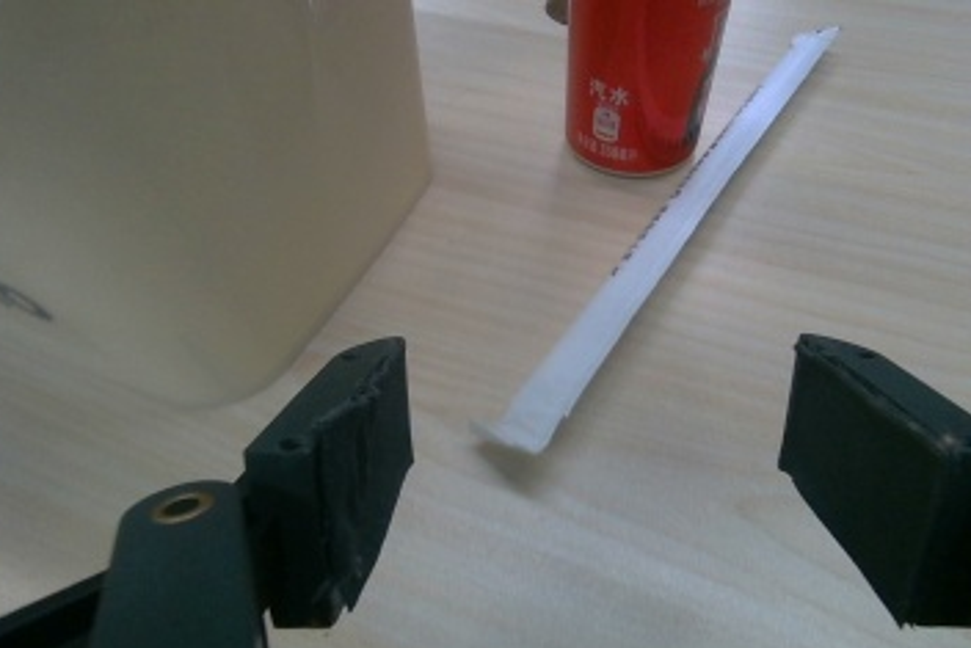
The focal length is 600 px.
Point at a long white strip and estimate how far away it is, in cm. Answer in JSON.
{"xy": [550, 392], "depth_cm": 18.6}
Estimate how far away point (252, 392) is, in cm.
18.6
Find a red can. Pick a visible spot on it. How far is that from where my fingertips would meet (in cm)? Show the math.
Where the fingertips would meet: at (589, 365), depth ≈ 11.2 cm
Red can: at (644, 42), depth ≈ 20.2 cm
Forward = object depth - fingertip depth = 20.2 - 11.2 = 9.0 cm
Right of the fingertips ≈ 2.6 cm
Down from the fingertips ≈ -10.4 cm
Distance = √(forward² + right² + down²) = √(9.0² + 2.6² + (-10.4)²) = 14.0 cm
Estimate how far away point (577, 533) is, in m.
0.163
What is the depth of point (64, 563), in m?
0.158
